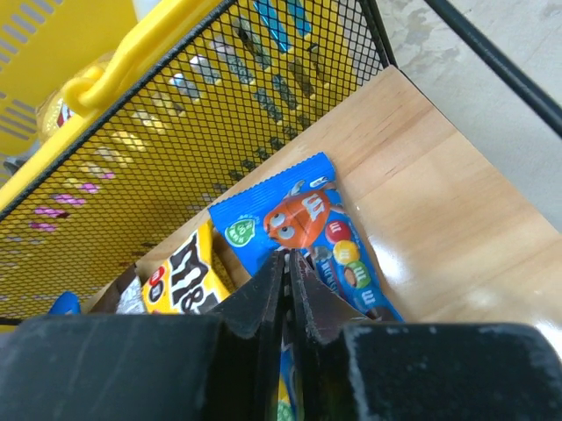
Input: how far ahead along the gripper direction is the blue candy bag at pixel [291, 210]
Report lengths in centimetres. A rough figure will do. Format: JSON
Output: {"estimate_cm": 2}
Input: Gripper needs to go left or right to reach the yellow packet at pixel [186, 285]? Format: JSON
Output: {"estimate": "left"}
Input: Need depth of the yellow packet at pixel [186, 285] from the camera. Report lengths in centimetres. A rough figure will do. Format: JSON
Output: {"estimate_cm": 17}
